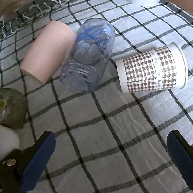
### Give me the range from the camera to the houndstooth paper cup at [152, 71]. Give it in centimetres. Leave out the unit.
18.1

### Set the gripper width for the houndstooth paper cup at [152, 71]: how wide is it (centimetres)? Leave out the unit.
5.9

